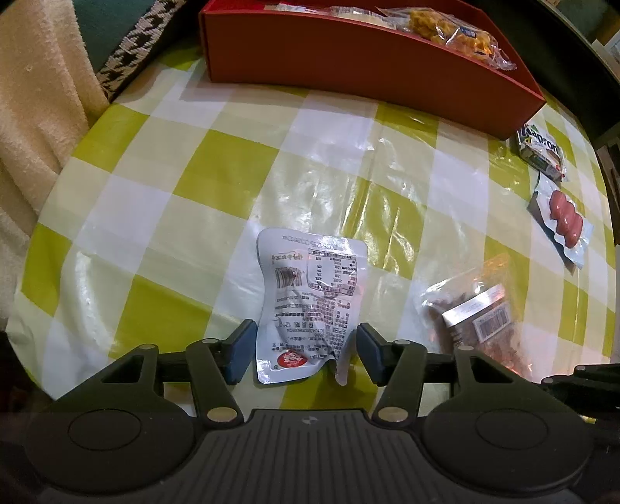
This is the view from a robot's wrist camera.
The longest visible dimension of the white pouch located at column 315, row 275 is 8.3 centimetres.
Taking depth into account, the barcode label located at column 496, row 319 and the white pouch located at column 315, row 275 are 13.2 centimetres apart.
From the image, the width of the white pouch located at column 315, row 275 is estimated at 5.5 centimetres.
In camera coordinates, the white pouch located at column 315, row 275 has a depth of 16.4 centimetres.
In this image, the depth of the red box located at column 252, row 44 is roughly 16.1 centimetres.
